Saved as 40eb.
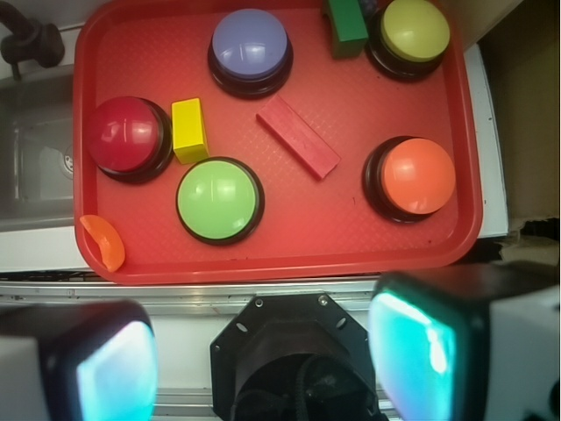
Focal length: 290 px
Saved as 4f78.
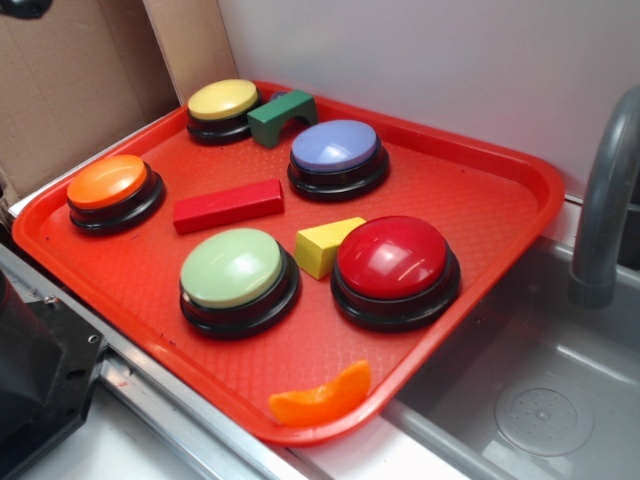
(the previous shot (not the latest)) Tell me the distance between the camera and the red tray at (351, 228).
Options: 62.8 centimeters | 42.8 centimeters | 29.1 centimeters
29.1 centimeters
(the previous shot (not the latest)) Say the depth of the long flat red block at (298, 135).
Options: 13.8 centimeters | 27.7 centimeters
27.7 centimeters
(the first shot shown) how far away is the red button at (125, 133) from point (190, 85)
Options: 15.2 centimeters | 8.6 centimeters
8.6 centimeters
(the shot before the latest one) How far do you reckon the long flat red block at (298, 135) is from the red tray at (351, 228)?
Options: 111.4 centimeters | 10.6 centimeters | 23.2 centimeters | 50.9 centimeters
10.6 centimeters
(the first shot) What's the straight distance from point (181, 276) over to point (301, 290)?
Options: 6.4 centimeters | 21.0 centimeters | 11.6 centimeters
11.6 centimeters
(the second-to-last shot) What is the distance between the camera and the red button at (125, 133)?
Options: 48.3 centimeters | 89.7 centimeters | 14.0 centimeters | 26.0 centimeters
26.0 centimeters
